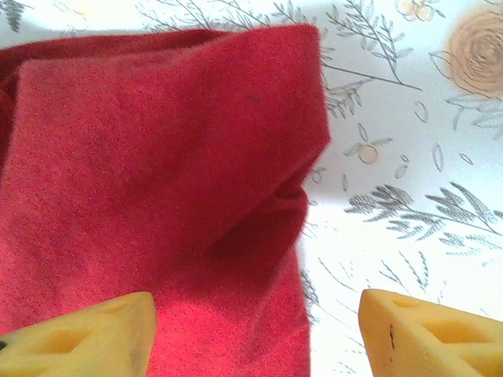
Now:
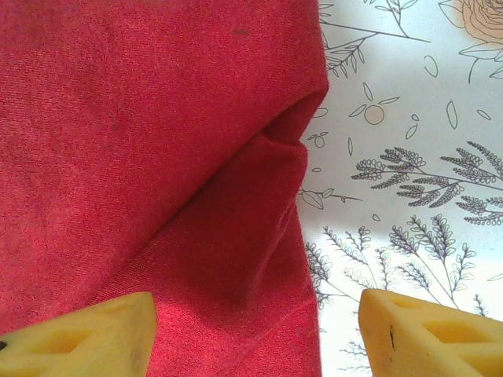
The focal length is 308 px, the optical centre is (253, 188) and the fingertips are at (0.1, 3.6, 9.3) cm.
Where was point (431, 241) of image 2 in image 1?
[415, 272]
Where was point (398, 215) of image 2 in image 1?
[386, 247]
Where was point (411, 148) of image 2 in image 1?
[400, 187]
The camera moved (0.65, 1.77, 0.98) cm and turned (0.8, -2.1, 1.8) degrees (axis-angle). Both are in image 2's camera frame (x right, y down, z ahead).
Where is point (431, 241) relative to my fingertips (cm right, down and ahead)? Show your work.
Match in image 1: (415, 272)
Lens distortion: small
Without the rotation = (415, 272) rotated by (-0.8, 2.1, -1.8) degrees = (433, 273)
Shift in y = 273 - 241 = 32 px
Pixels from centre = 273 - 188 = 85 px
Depth = (focal length * move down - pixels from centre * move ahead) / shift = (308 * 1.77 - 85 * 0.98) / 32 = (545.16 - 83.3) / 32 = 461.86 / 32 = 14.4 cm
Right of the camera = (x - centre x) * depth / focal length = (431 - 253) * 14.4 / 308 = 8.3 cm
Down from the camera = (y - centre y) * depth / focal length = (241 - 188) * 14.4 / 308 = 2.5 cm
Offset = (right, down, depth) - fingertips = (8.3, 2.5, 14.4) - (0.1, 3.6, 9.3) = (8.2, -1.1, 5.1) cm
Between the fingers? no
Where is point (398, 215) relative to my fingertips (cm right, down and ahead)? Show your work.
Match in image 1: (386, 247)
Lens distortion: small
Without the rotation = (386, 247) rotated by (-0.8, 2.1, -1.8) degrees = (402, 248)
Shift in y = 248 - 215 = 33 px
Pixels from centre = 248 - 188 = 60 px
Depth = (focal length * move down - pixels from centre * move ahead) / shift = (308 * 1.77 - 60 * 0.98) / 33 = (545.16 - 58.8) / 33 = 486.36 / 33 = 14.7 cm
Right of the camera = (x - centre x) * depth / focal length = (398 - 253) * 14.7 / 308 = 6.9 cm
Down from the camera = (y - centre y) * depth / focal length = (215 - 188) * 14.7 / 308 = 1.3 cm
Offset = (right, down, depth) - fingertips = (6.9, 1.3, 14.7) - (0.1, 3.6, 9.3) = (6.8, -2.3, 5.4) cm
Between the fingers? no
